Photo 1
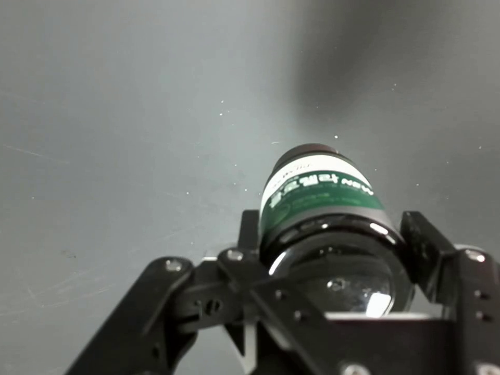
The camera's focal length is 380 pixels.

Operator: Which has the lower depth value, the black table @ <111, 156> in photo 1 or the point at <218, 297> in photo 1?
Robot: the point at <218, 297> in photo 1
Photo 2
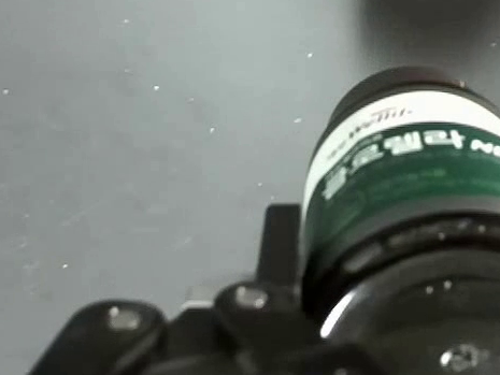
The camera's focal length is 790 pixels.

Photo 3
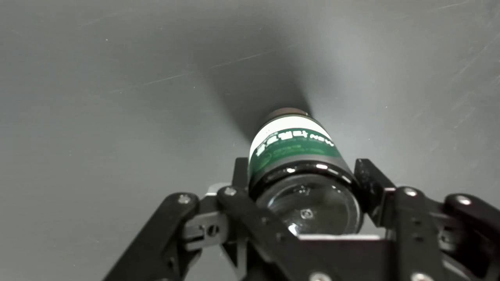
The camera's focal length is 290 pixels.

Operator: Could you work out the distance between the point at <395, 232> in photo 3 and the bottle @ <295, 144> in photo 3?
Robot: 71 millimetres
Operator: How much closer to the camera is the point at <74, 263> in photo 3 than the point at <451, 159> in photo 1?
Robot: 53 millimetres
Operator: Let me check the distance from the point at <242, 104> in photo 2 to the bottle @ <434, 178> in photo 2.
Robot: 195 millimetres
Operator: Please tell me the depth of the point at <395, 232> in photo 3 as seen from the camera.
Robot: 96 millimetres
